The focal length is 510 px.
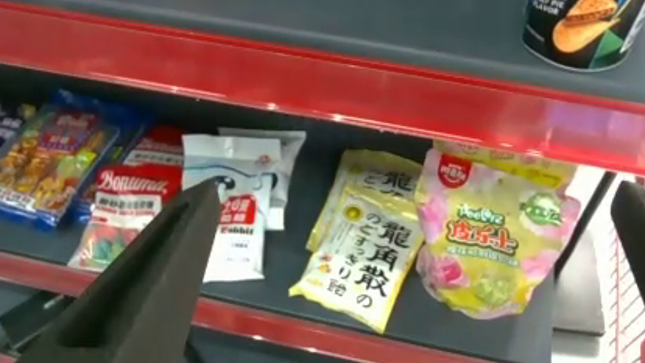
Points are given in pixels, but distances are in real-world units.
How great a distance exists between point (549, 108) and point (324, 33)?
13.9 centimetres

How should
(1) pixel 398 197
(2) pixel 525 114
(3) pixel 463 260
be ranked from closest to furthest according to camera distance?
1. (2) pixel 525 114
2. (3) pixel 463 260
3. (1) pixel 398 197

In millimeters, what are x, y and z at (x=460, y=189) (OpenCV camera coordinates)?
(152, 9, 549)

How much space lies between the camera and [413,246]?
676mm

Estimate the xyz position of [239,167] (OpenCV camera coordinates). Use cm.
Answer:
(-11.7, -1.9, 74.9)

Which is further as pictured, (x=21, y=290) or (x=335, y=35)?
(x=21, y=290)

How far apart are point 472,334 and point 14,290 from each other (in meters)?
1.012

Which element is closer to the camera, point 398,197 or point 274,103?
point 274,103

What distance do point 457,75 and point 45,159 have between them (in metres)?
0.713

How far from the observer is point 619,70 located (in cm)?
27.6

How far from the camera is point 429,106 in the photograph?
0.989 feet

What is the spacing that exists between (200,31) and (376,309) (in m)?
0.419

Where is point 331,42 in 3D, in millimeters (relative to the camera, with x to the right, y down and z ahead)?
(6, -82, 309)

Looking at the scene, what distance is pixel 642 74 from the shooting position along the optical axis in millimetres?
274

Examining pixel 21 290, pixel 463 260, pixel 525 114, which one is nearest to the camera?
pixel 525 114

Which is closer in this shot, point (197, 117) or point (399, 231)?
point (399, 231)

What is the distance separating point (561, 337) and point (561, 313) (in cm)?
6.4

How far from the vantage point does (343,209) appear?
714mm

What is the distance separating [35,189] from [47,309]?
0.441m

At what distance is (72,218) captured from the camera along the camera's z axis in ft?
2.508

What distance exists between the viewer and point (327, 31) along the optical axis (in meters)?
0.315

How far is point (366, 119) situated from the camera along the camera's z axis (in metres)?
0.316

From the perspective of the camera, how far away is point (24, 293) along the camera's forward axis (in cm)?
115.5
